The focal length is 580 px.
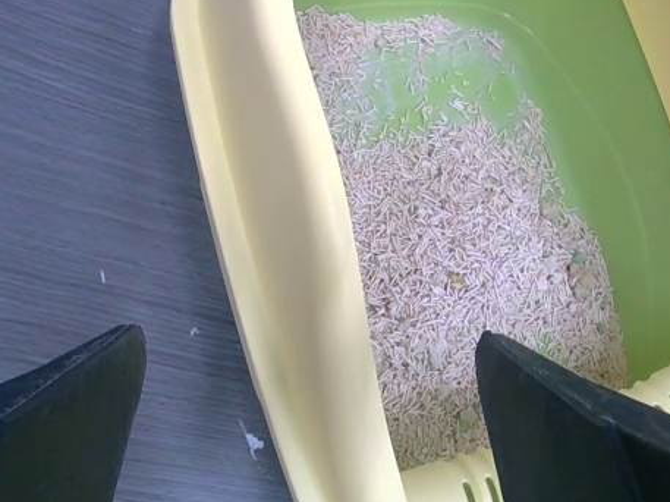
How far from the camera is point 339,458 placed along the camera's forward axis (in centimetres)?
22.0

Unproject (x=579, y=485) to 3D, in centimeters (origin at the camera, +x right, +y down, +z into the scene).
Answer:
(3.9, 3.8, 9.1)

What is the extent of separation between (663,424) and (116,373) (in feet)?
0.35

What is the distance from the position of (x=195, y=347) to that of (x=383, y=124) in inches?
6.89

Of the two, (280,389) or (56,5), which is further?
(56,5)

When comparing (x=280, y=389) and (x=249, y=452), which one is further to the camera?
(x=249, y=452)

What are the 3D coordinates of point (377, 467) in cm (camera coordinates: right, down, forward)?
(1.6, 8.3, 21.7)

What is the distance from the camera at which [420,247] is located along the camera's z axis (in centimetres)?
34.3

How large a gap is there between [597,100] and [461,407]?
0.758 feet

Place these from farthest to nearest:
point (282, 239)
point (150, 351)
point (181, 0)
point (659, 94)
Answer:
point (659, 94)
point (150, 351)
point (181, 0)
point (282, 239)

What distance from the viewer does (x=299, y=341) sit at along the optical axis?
8.68 inches

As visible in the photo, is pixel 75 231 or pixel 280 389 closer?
pixel 280 389

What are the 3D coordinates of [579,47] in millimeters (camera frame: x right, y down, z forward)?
(168, -139, 403)

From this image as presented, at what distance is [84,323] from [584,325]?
302mm

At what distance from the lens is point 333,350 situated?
208 mm

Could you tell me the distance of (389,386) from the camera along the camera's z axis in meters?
0.32

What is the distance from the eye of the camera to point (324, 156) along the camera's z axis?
0.20 m

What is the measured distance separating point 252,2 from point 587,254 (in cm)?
28.2

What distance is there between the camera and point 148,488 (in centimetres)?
28.4

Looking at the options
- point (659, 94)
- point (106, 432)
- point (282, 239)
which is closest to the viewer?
point (106, 432)

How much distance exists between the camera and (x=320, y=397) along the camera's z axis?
21.7 cm

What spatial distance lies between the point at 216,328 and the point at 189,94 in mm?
127

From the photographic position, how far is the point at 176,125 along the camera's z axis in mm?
330
